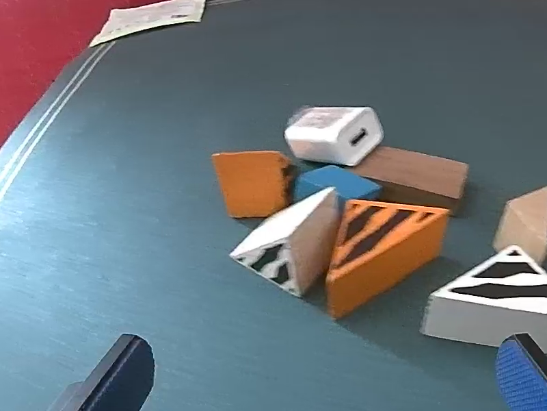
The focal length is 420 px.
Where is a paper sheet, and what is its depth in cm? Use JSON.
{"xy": [179, 9], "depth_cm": 46.1}
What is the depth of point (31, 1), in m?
0.49
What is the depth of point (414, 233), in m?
0.16
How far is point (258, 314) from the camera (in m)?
0.17
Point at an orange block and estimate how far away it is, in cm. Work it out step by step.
Position in the image: (255, 180)
Endpoints: (219, 185), (290, 182)
Span in pixels = √((290 - 219)² + (185 - 182)²) = 71 px
Actual span ≈ 3.4 cm
Depth = focal length × actual span / span in pixels = 420 × 3.4 / 71 = 20.1 cm
